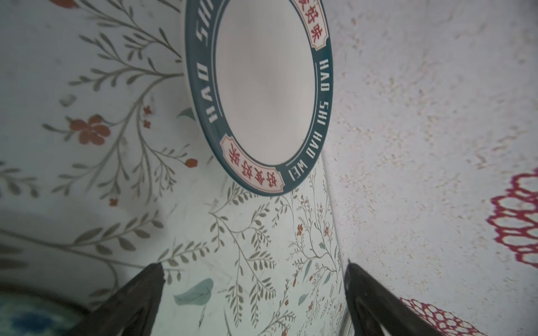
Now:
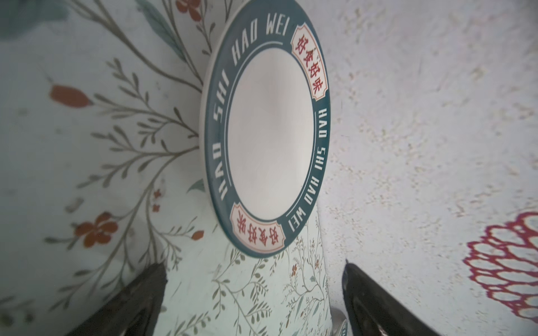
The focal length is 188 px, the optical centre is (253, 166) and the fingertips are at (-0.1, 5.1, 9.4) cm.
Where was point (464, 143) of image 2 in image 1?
[482, 79]
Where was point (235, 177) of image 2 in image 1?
[226, 110]
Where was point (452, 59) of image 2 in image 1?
out of view
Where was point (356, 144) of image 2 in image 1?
[363, 99]
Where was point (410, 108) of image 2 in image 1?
[418, 47]
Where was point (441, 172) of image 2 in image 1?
[457, 118]
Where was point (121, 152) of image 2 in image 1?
[109, 60]
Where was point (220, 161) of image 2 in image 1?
[207, 85]
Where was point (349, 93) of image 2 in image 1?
[352, 41]
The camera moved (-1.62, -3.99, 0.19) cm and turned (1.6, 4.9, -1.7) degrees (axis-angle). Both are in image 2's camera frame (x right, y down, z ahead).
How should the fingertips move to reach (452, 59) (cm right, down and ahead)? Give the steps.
Same point in image 1: out of view, so can't triangulate
Depth by eye ≈ 15.7 cm
Right of the camera ≈ 16.7 cm
Down from the camera ≈ -8.4 cm
Offset = (right, down, depth) − fingertips = (16.7, -8.4, 15.7) − (-0.1, 5.1, 9.4) = (16.8, -13.5, 6.3) cm
Between the fingers? no
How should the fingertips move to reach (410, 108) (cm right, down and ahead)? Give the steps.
Same point in image 1: (418, 47)
Lens distortion: small, but non-square pixels can throw off triangulation
Depth by eye ≈ 19.0 cm
Right of the camera ≈ 16.0 cm
Down from the camera ≈ -5.6 cm
Offset = (right, down, depth) − fingertips = (16.0, -5.6, 19.0) − (-0.1, 5.1, 9.4) = (16.1, -10.7, 9.6) cm
Between the fingers? no
